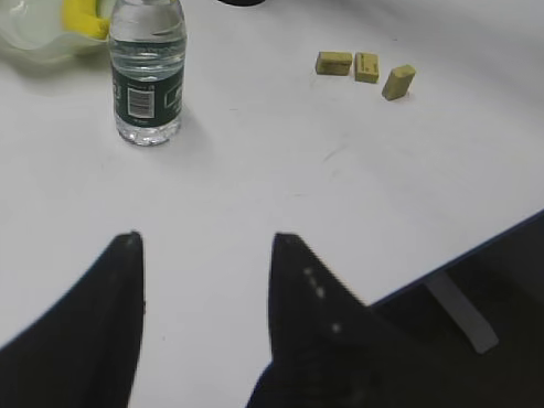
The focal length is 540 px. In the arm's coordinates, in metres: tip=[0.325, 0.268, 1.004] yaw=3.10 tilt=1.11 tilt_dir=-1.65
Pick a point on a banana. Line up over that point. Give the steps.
Banana: pixel (80, 19)
Spot straight below the gripper: below the image
Error right in the image ≈ -0.096 m
Error up in the image ≈ 0.369 m
Image right, in the arm's axes = (cos(yaw), sin(yaw)) = (cos(3.10), sin(3.10)) = (-0.999, 0.042)
Image up, in the arm's axes = (-sin(yaw), cos(yaw)) = (-0.042, -0.999)
Move = error right * image right + error up * image up = -0.096 * (-0.999, 0.042) + 0.369 * (-0.042, -0.999) = (0.080, -0.373) m
Target = tip + move = (0.325, 0.268) + (0.080, -0.373) = (0.405, -0.105) m
Distance to move = sqrt(0.080^2 + (-0.373)^2) = 0.381 m
Already lined up (within 0.02 m)? 0.381 >= 0.02, so no
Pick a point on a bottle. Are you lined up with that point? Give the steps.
Bottle: pixel (148, 31)
Spot straight below the gripper: below the image
Error right in the image ≈ -0.026 m
Error up in the image ≈ 0.253 m
Image right, in the arm's axes = (cos(yaw), sin(yaw)) = (cos(3.10), sin(3.10)) = (-0.999, 0.042)
Image up, in the arm's axes = (-sin(yaw), cos(yaw)) = (-0.042, -0.999)
Move = error right * image right + error up * image up = -0.026 * (-0.999, 0.042) + 0.253 * (-0.042, -0.999) = (0.015, -0.254) m
Target = tip + move = (0.325, 0.268) + (0.015, -0.254) = (0.340, 0.014) m
Distance to move = sqrt(0.015^2 + (-0.254)^2) = 0.254 m
Lined up (within 0.02 m)? 0.254 >= 0.02, so no
